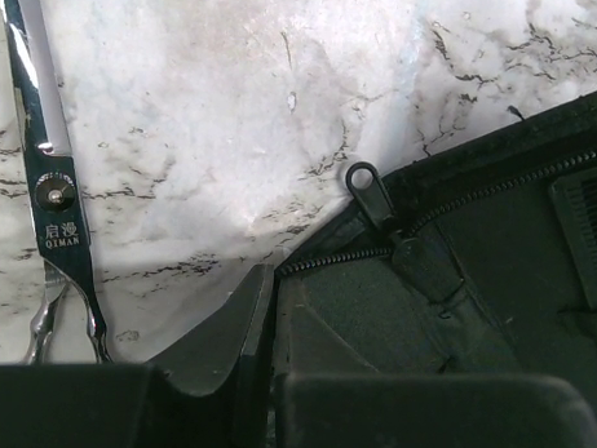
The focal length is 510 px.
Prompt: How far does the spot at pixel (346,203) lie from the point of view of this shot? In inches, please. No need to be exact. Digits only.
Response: 6

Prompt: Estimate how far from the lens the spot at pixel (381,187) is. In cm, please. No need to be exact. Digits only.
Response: 16

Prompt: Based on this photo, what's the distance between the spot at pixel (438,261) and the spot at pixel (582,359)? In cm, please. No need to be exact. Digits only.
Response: 7

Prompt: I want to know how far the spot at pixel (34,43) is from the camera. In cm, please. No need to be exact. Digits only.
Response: 11

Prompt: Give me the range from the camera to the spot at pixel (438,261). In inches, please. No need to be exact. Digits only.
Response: 6

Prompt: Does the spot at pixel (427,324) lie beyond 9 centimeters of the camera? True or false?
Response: true

